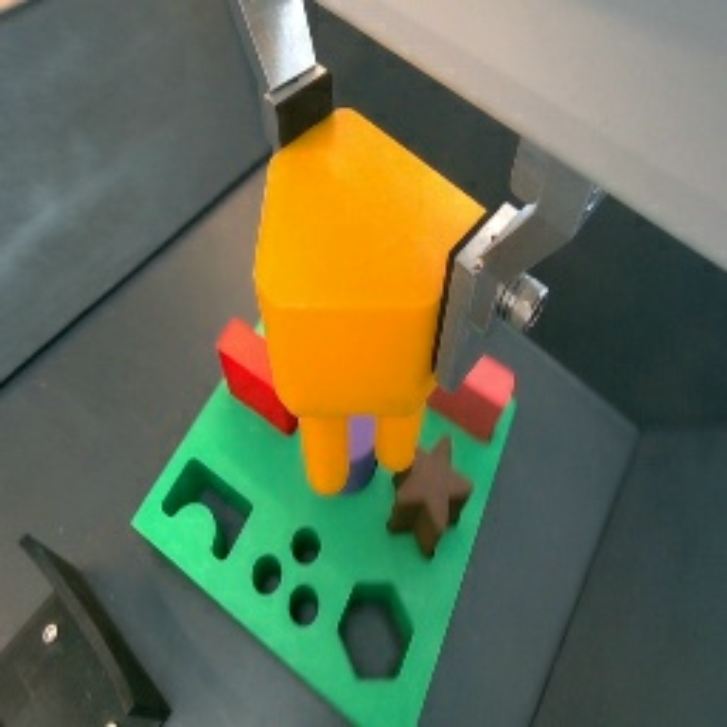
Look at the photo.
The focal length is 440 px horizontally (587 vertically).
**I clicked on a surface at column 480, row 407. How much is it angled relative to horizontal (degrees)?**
90°.

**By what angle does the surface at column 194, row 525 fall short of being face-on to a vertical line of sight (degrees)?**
1°.

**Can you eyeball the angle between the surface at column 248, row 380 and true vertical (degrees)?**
2°.

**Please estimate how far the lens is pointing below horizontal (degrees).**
57°.

